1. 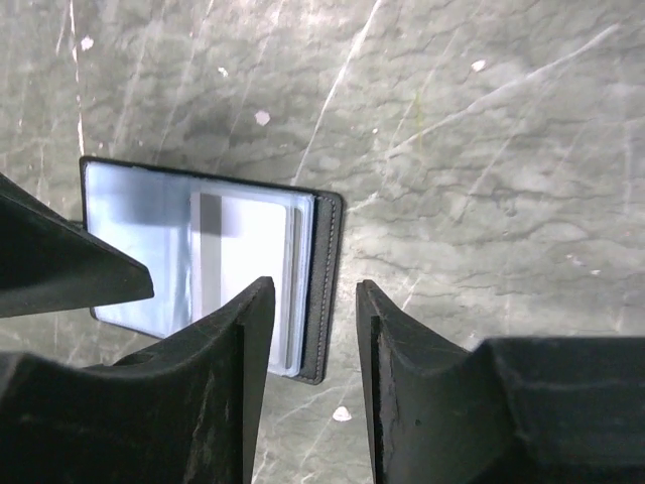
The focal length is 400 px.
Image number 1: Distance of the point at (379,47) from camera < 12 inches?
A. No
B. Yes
B
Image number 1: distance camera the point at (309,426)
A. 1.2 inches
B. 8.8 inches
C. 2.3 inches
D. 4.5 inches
B
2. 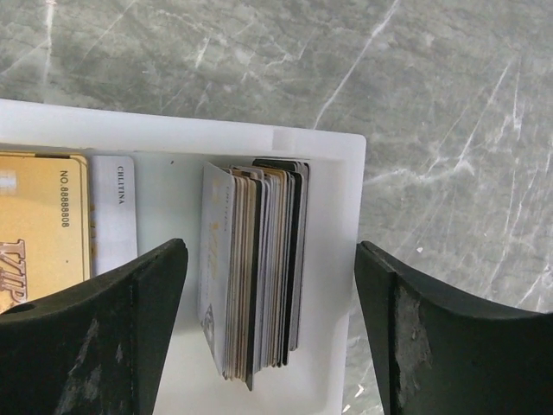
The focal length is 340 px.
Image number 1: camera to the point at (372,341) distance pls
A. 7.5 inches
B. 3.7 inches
B
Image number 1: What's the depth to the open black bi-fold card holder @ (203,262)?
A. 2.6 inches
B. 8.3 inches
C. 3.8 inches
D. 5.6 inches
B
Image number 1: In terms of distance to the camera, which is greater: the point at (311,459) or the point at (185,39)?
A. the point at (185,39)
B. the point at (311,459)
B
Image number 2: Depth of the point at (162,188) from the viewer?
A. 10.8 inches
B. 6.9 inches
B
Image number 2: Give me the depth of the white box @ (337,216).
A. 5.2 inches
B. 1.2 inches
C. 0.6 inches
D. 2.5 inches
A
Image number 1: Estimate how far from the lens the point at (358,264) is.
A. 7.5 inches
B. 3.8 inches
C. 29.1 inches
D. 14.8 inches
A
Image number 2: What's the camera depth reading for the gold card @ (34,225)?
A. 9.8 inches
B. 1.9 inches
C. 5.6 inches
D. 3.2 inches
C
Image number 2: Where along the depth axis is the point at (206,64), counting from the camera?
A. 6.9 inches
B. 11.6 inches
A
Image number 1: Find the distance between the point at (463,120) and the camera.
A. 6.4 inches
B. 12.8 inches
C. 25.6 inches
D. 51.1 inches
A
